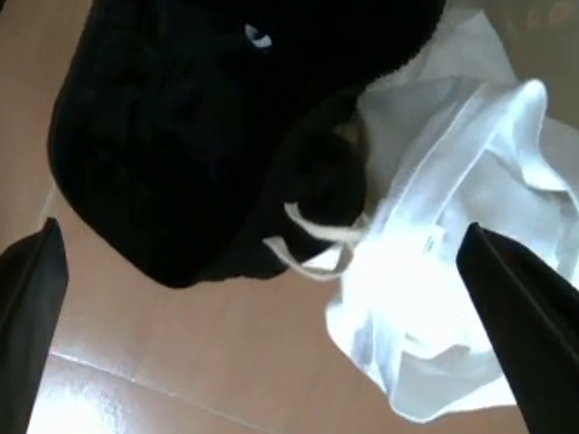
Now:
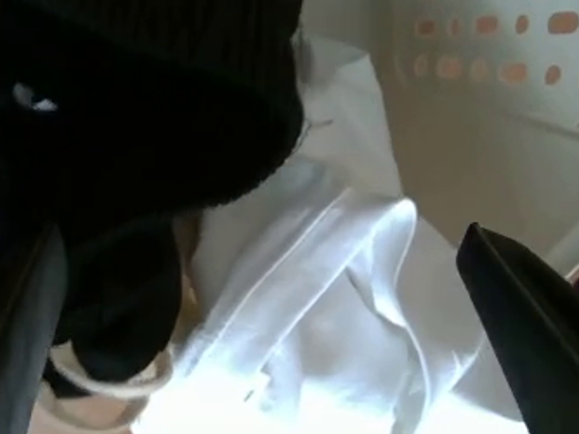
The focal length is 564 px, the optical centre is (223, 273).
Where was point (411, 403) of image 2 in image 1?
[569, 248]
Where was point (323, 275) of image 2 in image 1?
[475, 146]
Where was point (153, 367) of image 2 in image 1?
[356, 224]
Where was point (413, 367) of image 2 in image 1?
[567, 219]
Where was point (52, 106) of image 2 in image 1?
[269, 41]
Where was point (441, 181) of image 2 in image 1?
[571, 105]
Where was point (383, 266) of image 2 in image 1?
[525, 135]
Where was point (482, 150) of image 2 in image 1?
out of view
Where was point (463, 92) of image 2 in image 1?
out of view
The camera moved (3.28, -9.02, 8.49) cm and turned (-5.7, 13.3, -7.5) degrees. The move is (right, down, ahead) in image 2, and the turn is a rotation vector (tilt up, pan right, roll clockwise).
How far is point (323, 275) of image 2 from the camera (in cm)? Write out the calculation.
Match in image 1: (475, 146)
Lens distortion: small
With the camera's turn undone = (475, 146) rotated by (5.7, -13.3, 7.5) degrees = (351, 122)
Shift in y = 122 − 275 = -153 px
Pixels from centre = 122 − 273 = -151 px
Depth = (focal length × move down − pixels from centre × move ahead) / shift = (564 × (-9.02) − (-151) × 8.49) / (-153) = (-5087.28 − (-1281.99)) / (-153) = -3805.29 / (-153) = 24.9 cm
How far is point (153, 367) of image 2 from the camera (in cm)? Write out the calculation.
Match in image 1: (356, 224)
Lens distortion: small
With the camera's turn undone = (356, 224) rotated by (5.7, -13.3, 7.5) degrees = (233, 178)
Shift in y = 178 − 367 = -189 px
Pixels from centre = 178 − 273 = -95 px
Depth = (focal length × move down − pixels from centre × move ahead) / shift = (564 × (-9.02) − (-95) × 8.49) / (-189) = (-5087.28 − (-806.55)) / (-189) = -4280.73 / (-189) = 22.6 cm
